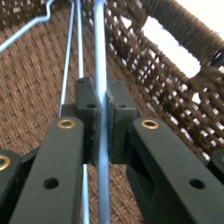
<question>Estimate depth: the surface at column 35, row 64. Report lengths in mm.</question>
<answer>249 millimeters</answer>
<question>How far back from the lens is the surface at column 109, row 47 (mm)?</question>
<answer>284 millimeters</answer>
<question>how far is it the surface at column 109, row 47 to the surface at column 127, row 78
Report lengths in mm.</question>
<answer>52 millimeters</answer>
